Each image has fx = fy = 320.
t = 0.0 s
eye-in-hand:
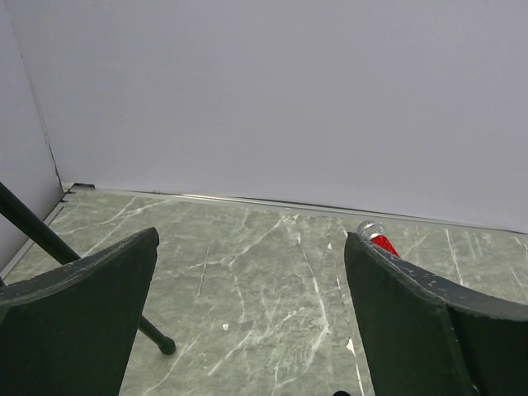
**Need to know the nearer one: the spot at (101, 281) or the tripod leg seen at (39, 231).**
spot at (101, 281)

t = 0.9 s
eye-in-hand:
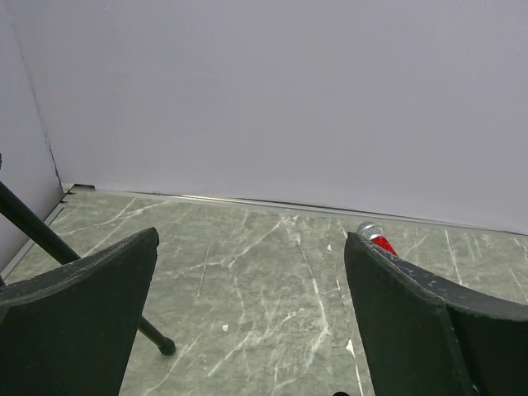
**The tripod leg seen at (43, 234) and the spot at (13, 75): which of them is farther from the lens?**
spot at (13, 75)

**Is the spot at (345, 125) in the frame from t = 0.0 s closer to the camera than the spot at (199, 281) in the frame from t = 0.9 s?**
no

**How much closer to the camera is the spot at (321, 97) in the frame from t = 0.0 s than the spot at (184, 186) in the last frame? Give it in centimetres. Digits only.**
12

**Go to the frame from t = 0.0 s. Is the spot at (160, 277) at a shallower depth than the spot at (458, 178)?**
yes

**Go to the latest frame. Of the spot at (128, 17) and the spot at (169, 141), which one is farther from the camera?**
spot at (169, 141)

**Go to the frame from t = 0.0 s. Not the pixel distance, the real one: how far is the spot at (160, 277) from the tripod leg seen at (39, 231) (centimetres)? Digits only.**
30

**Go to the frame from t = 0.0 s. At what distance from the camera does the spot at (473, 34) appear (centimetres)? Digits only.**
51

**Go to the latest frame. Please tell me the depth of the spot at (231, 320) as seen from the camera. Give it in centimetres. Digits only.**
46

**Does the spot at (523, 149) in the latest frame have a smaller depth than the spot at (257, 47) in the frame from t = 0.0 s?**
no

